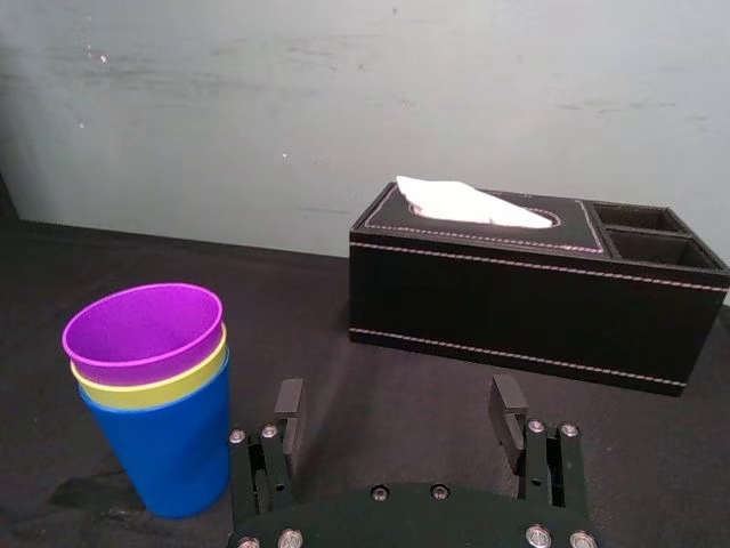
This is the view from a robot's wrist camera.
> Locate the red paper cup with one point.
I can't spot any red paper cup.
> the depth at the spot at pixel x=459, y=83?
About 612 mm.
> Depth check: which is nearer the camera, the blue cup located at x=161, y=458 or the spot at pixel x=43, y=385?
The blue cup located at x=161, y=458 is closer to the camera.
